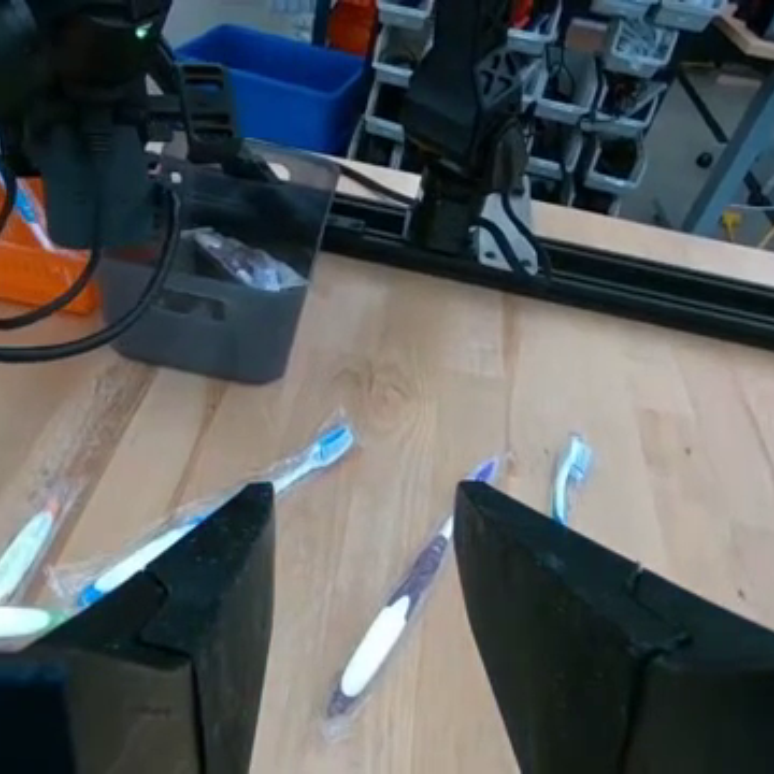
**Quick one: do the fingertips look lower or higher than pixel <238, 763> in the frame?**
Higher.

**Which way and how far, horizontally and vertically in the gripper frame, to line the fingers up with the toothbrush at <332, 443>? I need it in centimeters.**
0.9 cm to the right; 12.2 cm down.

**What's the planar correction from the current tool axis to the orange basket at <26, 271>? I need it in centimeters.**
19.4 cm to the left; 3.4 cm down.

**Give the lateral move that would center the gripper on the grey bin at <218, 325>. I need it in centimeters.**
6.0 cm to the left.

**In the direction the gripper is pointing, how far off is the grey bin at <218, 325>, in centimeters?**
~32.0 cm.

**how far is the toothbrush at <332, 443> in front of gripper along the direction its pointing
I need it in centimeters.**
~28.6 cm.

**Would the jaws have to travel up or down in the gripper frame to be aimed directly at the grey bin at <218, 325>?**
Down.

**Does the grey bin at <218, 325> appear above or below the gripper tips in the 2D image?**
Above.

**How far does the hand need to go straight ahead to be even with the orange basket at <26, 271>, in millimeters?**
~369 mm.

